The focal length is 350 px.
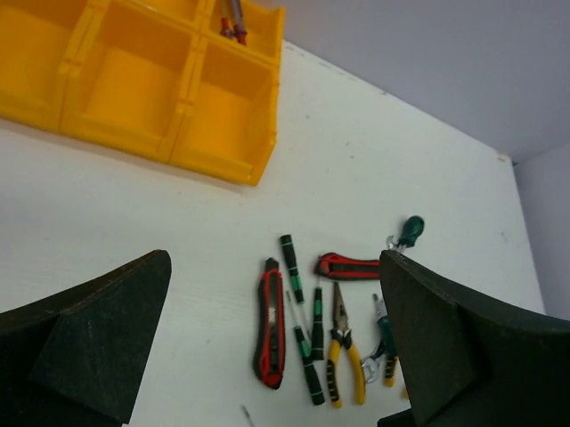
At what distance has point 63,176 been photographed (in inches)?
15.48

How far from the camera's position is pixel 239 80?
0.523 metres

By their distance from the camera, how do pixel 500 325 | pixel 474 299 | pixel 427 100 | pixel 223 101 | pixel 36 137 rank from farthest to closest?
pixel 427 100
pixel 223 101
pixel 36 137
pixel 474 299
pixel 500 325

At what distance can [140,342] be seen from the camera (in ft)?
0.393

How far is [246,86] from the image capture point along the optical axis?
0.533 meters

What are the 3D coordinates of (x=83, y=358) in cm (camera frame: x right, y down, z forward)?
(-5.1, 3.5, 8.7)

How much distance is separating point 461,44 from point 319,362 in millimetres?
611

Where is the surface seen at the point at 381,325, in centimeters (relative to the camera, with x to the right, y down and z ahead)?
(14.0, 15.8, 51.5)

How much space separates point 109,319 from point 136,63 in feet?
1.597

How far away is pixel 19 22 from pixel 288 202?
0.410 m

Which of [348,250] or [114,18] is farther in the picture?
[348,250]

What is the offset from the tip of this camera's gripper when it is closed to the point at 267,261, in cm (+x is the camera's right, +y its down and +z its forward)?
(-2.1, 4.2, 31.7)

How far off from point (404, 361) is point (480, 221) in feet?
2.468

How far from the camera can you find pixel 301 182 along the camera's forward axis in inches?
21.99

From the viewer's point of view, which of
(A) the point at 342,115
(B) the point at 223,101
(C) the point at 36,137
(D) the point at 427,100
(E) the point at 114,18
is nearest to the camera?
(C) the point at 36,137

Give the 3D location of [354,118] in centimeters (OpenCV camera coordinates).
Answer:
(13.3, -19.6, 68.2)

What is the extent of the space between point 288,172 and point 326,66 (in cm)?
28.4

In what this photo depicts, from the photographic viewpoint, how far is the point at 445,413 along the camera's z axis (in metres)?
0.089

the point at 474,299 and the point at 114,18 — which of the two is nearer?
the point at 474,299

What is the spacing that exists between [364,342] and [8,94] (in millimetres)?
528

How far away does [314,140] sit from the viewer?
1.993 ft

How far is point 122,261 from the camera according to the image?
39.2cm

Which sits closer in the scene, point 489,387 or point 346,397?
point 489,387

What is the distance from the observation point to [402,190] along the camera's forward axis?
0.671m

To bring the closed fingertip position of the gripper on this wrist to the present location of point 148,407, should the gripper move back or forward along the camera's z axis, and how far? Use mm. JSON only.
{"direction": "forward", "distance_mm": 205}

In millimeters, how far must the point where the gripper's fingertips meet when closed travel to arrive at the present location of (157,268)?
47

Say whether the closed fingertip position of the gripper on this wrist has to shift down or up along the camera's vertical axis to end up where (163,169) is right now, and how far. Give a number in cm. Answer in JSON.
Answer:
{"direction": "up", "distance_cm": 8.1}
